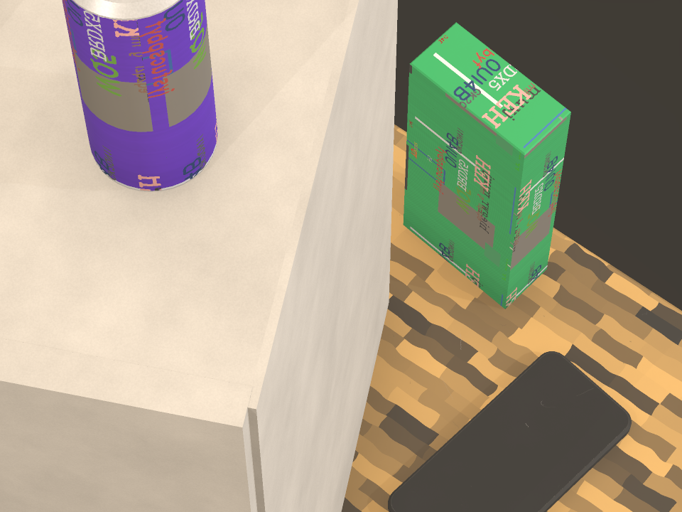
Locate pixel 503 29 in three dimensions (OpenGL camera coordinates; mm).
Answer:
(138, 192, -2005)

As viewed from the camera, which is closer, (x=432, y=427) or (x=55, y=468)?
(x=55, y=468)

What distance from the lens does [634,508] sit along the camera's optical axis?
140.7 centimetres

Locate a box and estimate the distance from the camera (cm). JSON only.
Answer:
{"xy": [482, 163], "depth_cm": 135.1}

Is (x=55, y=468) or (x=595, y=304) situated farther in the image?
(x=595, y=304)

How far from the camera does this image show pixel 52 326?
94.0 cm

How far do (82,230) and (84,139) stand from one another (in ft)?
0.142

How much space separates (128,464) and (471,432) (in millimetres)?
476

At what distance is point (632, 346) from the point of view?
1458mm

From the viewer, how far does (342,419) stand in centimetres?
130.0

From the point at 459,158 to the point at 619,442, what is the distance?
0.205 m

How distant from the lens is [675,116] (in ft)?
6.330

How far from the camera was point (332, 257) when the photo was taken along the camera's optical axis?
109.9 centimetres

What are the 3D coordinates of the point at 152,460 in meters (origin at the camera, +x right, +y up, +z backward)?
(-0.077, -0.084, -0.968)

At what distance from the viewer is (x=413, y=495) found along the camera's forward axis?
1.403 meters

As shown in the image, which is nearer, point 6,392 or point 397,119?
point 6,392

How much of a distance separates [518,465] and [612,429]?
2.43 inches

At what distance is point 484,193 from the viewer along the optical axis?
137.7cm
